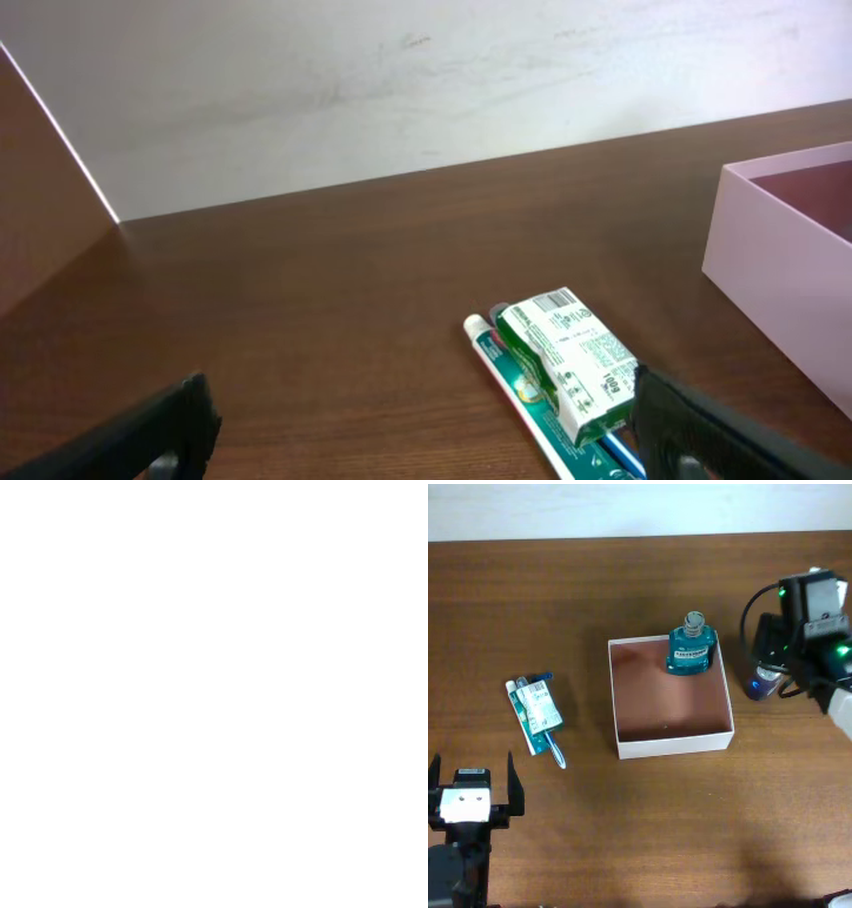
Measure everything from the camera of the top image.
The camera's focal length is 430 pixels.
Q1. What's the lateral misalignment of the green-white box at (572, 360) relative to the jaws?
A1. 3.2 inches right, more or less.

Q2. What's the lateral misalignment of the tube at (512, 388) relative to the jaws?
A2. 2.1 inches right, more or less.

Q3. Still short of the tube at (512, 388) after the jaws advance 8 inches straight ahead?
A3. nope

